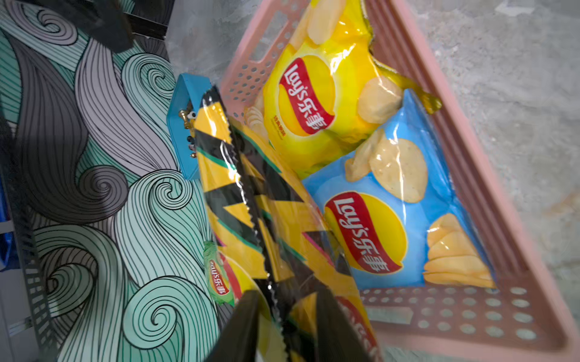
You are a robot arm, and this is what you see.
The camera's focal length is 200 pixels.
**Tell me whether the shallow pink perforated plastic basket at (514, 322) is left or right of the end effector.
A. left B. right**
B. right

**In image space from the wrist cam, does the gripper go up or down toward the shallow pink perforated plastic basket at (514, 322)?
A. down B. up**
A. down

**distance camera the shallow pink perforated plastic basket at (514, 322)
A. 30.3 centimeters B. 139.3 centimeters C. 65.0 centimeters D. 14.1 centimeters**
D. 14.1 centimeters

